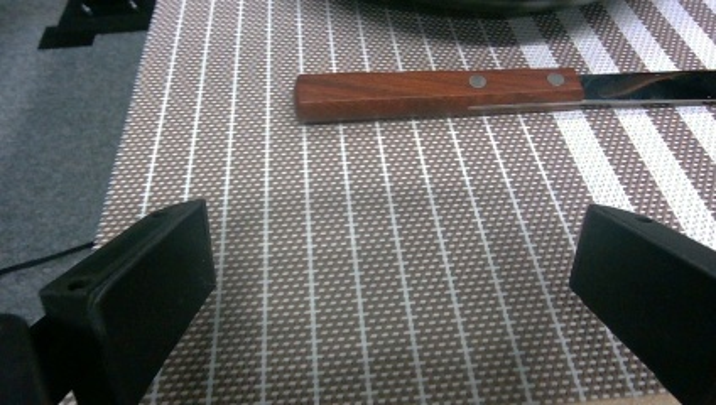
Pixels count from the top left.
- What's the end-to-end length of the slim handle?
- Approximately 10 cm.
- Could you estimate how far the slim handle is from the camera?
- Approximately 12 cm.
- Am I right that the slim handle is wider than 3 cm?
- Nope.
